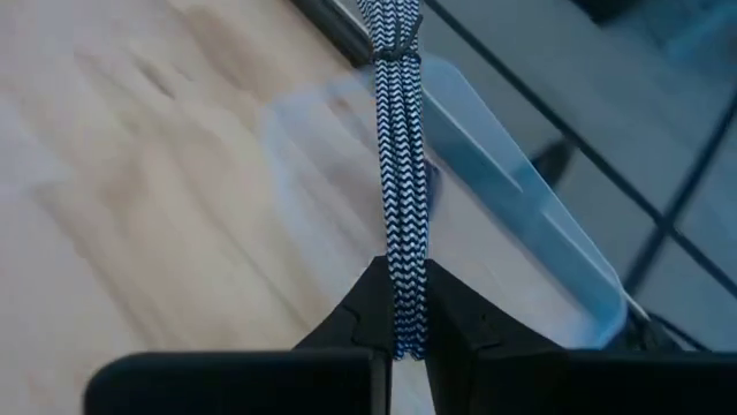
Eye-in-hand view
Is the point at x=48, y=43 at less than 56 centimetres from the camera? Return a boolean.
true
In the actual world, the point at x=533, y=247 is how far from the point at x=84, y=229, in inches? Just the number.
12.2
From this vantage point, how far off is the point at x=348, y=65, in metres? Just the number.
0.334
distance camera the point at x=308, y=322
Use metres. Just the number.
0.234
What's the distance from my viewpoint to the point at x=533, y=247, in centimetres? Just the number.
29.9
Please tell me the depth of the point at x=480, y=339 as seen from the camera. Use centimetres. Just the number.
6.2
